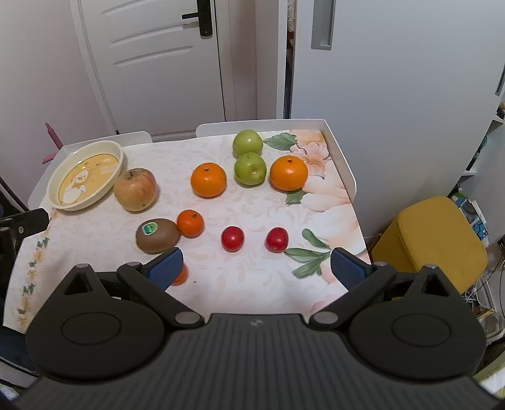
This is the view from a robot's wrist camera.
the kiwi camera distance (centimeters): 29.5
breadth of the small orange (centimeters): 3.9
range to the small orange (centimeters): 31.4
